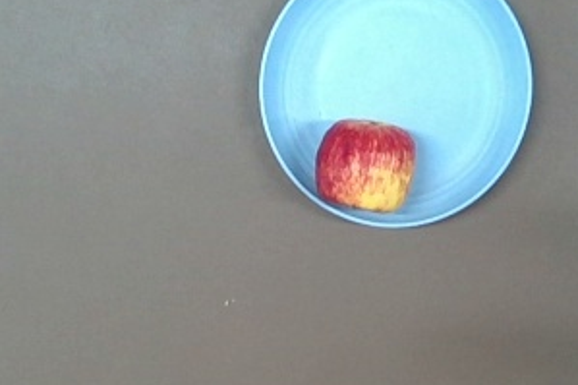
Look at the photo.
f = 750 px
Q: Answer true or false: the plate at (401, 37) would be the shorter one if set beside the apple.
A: false
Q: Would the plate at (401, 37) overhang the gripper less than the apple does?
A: no
